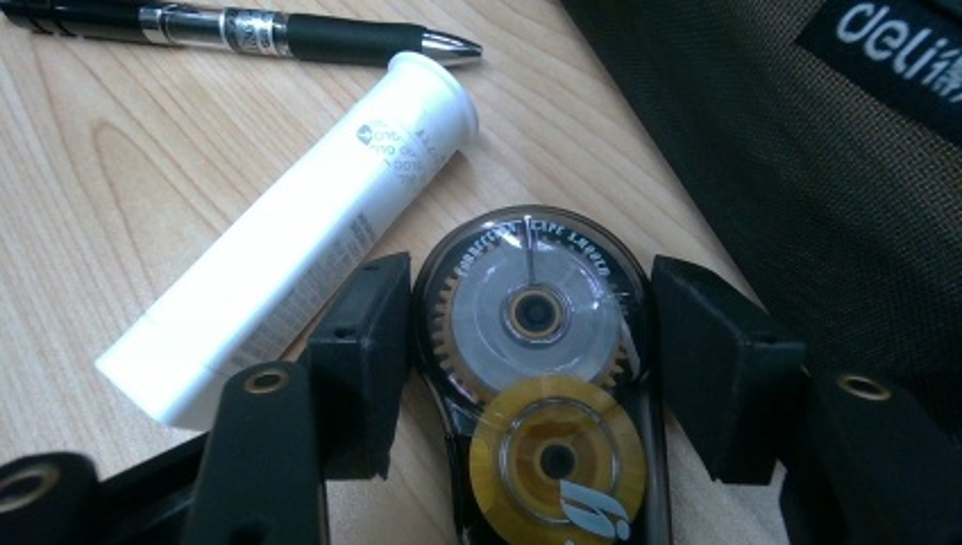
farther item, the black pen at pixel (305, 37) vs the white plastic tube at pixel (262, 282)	The black pen
